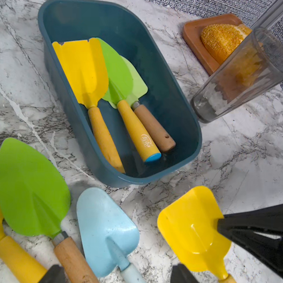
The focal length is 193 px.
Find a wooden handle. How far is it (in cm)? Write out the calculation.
Position in the image: (153, 128)
Opposite edges: (139, 104), (169, 149)
Size in the image = sqrt((169 - 139)^2 + (149 - 104)^2) = 54 px
Actual size ≈ 8.2 cm
Depth = focal length * actual size / size in the image = 193 * 8.2 / 54 = 29.3 cm
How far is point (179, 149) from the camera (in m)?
0.269
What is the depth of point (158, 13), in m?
0.434
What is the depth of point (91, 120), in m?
0.264
